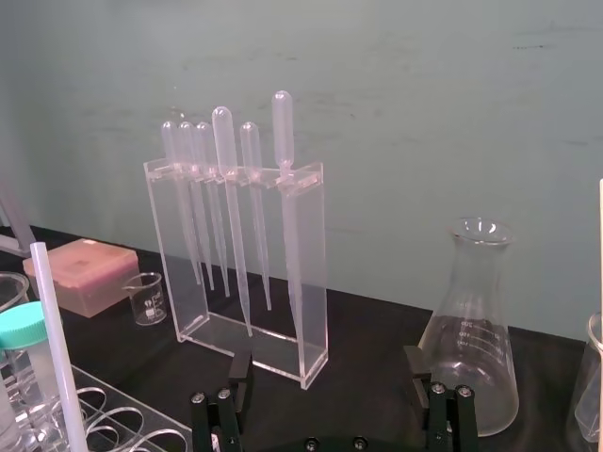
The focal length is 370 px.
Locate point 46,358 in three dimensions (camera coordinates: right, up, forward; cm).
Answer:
(-15.6, -7.6, 22.2)

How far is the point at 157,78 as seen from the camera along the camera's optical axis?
81.6 cm

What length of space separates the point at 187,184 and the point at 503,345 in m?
0.29

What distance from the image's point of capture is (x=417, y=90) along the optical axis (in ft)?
1.90

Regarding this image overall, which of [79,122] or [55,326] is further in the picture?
[79,122]

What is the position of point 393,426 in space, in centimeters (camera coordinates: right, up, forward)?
(6.6, -14.6, 27.7)

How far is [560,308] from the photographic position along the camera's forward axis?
0.59 meters

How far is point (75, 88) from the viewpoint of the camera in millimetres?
952

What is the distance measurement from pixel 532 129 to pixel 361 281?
15.53 inches

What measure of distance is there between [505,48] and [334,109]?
27.3 cm

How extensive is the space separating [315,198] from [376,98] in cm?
40.0

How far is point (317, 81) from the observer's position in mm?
654

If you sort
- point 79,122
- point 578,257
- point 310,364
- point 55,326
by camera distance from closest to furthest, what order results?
point 55,326 → point 310,364 → point 578,257 → point 79,122

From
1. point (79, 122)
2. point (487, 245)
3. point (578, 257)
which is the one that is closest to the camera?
point (487, 245)

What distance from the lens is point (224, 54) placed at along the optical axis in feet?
2.35

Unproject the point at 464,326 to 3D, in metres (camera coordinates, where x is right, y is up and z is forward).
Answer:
(0.108, -0.064, 0.249)

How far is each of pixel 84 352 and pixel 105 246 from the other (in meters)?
0.16

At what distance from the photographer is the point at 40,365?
221mm

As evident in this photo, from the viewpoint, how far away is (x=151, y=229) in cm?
101.0

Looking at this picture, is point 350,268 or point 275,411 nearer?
point 275,411

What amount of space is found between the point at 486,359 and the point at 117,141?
3.221 ft

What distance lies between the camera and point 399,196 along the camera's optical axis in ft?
2.14

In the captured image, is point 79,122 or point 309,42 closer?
point 309,42
